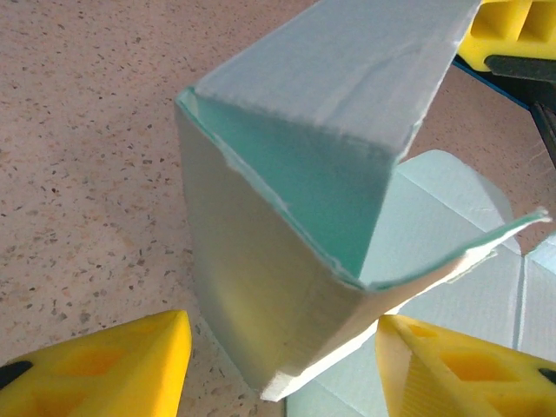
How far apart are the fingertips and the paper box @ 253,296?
The gap is 2.1 cm.
